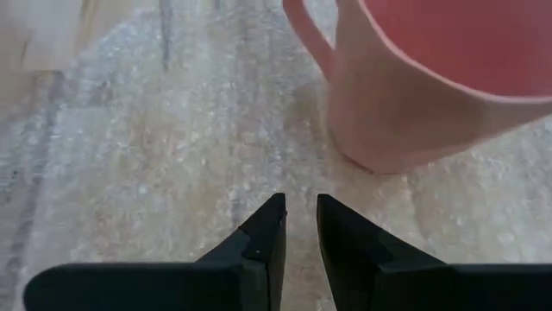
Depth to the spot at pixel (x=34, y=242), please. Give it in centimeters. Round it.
15cm
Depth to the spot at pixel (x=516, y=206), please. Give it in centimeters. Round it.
16cm
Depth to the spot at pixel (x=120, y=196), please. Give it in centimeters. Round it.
16cm
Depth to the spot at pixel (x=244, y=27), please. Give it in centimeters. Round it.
21cm
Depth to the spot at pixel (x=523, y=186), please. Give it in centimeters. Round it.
16cm
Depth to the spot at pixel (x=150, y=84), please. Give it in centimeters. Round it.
19cm
